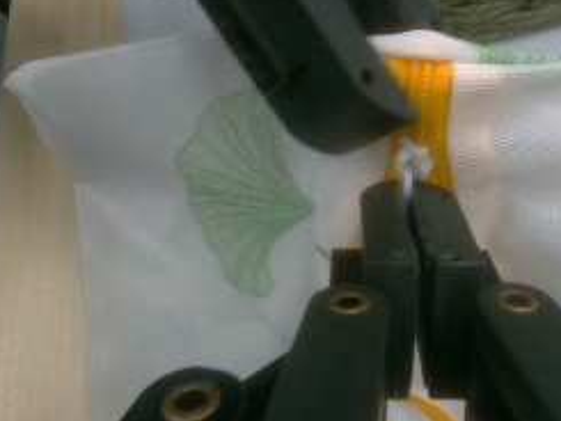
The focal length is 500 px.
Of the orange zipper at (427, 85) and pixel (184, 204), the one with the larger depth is pixel (184, 204).
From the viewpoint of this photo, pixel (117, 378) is 6.7 in away.
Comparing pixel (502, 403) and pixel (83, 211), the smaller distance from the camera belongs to pixel (502, 403).
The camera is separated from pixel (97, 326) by 7.0 in.
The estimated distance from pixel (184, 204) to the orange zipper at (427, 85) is 3.8 in.
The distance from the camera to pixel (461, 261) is 2.8 in.
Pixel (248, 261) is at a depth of 6.2 in.
